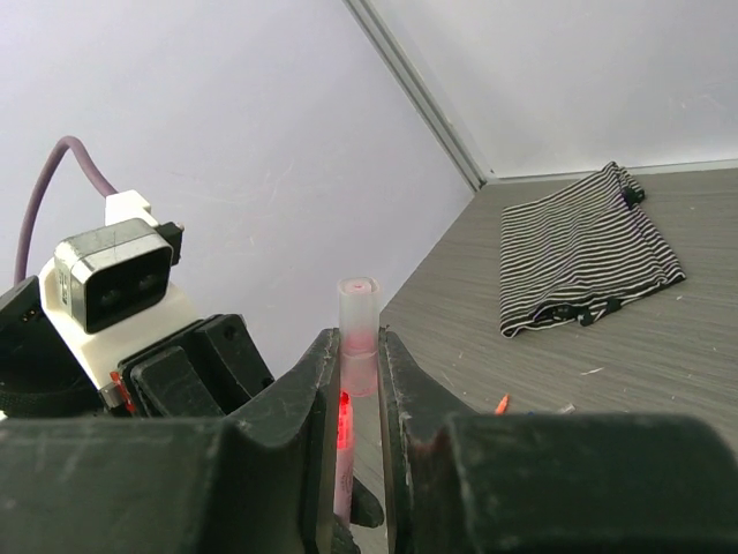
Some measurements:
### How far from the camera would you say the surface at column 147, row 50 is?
667 mm

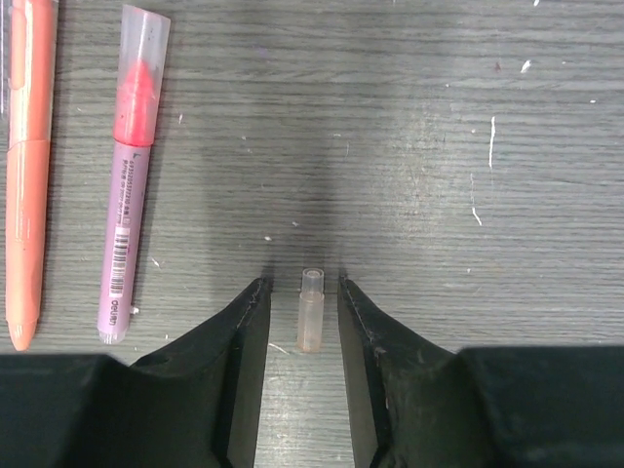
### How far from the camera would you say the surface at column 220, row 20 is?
116 mm

